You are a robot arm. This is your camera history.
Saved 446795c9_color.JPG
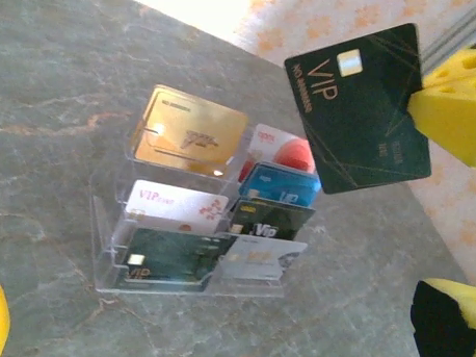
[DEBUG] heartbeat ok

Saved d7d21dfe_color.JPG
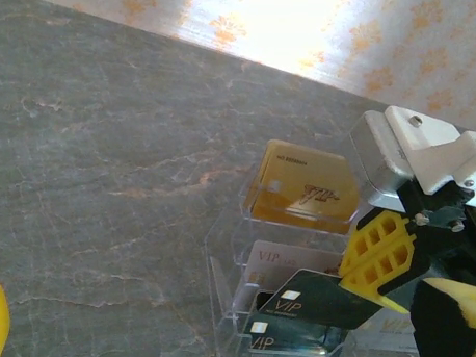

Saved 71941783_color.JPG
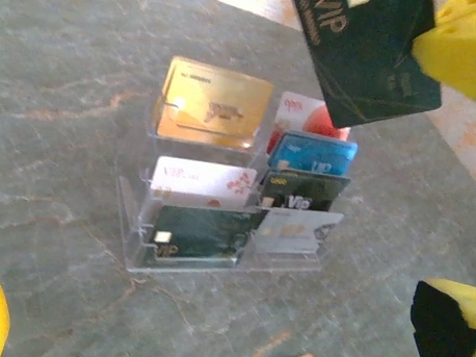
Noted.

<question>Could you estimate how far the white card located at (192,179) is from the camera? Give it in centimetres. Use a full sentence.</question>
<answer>Seen from the camera, the white card located at (192,179) lies at a depth of 30.2 centimetres.</answer>
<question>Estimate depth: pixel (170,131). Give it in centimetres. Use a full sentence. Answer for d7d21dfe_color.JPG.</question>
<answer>Pixel (170,131) appears at a camera distance of 43.7 centimetres.</answer>
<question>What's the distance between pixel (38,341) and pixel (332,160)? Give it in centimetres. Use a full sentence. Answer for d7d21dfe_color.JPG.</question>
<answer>Going straight from pixel (38,341) to pixel (332,160) covers 23.2 centimetres.</answer>
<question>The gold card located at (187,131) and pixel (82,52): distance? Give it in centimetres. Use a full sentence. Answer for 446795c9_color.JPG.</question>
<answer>The direct distance between the gold card located at (187,131) and pixel (82,52) works out to 21.7 centimetres.</answer>
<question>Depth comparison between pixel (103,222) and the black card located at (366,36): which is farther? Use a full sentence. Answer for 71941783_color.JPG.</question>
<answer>From the camera's viewpoint, the farther of pixel (103,222) and the black card located at (366,36) is pixel (103,222).</answer>
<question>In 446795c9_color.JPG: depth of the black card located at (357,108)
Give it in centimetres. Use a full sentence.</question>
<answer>The black card located at (357,108) sits 18.6 centimetres from the camera.</answer>
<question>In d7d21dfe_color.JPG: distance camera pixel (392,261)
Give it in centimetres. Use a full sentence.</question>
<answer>The distance from the camera to pixel (392,261) is 23.9 centimetres.</answer>
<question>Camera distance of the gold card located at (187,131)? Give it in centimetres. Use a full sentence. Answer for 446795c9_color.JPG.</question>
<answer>The distance between the camera and the gold card located at (187,131) comes out to 31.8 centimetres.</answer>
